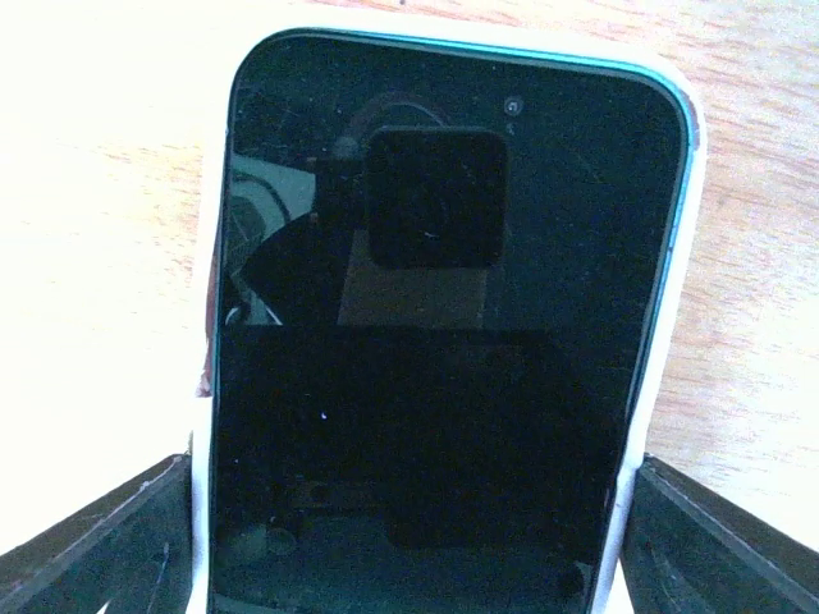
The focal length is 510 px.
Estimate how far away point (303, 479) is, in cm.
8.7
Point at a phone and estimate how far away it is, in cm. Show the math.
Pixel: (458, 201)
Opposite edges: (215, 305), (667, 347)
Span in pixels = √((667 - 215)² + (347 - 305)²) = 454 px
Physical span ≈ 7.6 cm
Distance = focal length · physical span / span in pixels = 510 · 7.6 / 454 = 8.5 cm
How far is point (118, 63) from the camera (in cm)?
8.3
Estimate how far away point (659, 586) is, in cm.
7.7
